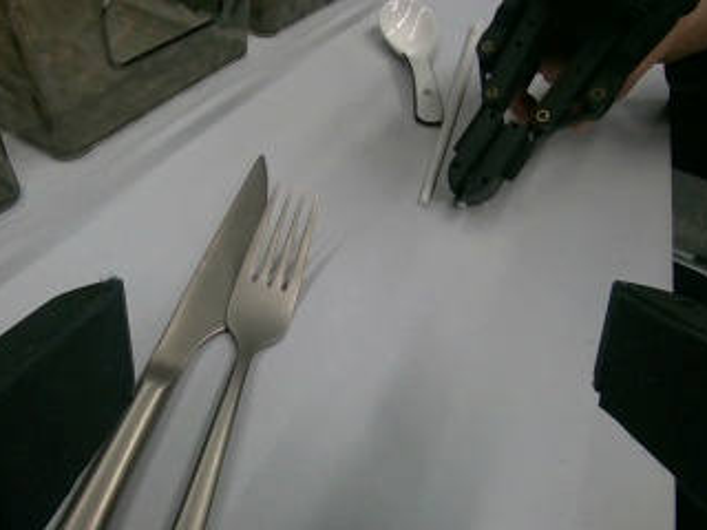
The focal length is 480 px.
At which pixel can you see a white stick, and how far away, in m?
(442, 138), 0.277 m

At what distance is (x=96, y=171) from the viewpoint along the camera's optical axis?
21.0cm

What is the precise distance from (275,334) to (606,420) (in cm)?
12.2

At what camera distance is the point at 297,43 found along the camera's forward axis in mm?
326

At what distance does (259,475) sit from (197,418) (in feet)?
0.087

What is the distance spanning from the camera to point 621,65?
0.201 meters

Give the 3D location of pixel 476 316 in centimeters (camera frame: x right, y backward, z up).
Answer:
(4.9, -19.7, -2.1)

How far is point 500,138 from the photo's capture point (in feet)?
0.726

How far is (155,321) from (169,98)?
14.6cm

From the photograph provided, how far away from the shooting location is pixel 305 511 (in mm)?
137

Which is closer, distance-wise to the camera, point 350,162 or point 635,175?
point 350,162

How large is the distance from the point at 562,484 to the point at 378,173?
157 mm

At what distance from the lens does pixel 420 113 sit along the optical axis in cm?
28.6

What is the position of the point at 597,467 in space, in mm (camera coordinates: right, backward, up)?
(81, -164, -67)

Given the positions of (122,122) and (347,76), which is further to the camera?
(347,76)

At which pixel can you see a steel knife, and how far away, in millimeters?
(208,290), 177 millimeters

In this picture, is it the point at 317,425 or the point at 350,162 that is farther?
the point at 350,162

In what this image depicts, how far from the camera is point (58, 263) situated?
0.174 metres

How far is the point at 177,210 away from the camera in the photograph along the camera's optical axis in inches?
8.03
